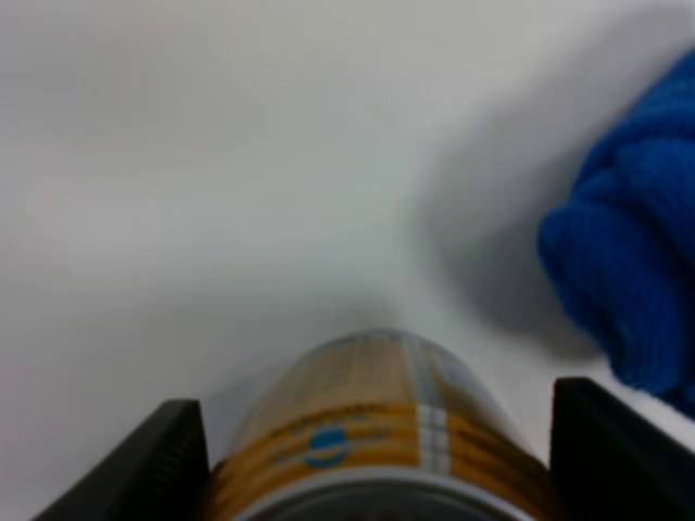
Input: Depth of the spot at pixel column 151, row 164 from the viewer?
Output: I'd say 16.7cm.
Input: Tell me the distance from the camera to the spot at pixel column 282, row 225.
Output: Roughly 16.7cm from the viewpoint.
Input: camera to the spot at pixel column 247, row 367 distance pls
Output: It's about 16.9cm away.
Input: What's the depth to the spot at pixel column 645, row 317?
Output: 12.3cm.
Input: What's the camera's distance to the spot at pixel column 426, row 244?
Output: 16.6cm from the camera.
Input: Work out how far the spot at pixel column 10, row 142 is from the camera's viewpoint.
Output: Close to 16.8cm.
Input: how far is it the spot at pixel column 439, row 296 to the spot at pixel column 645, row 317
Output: ~5.5cm
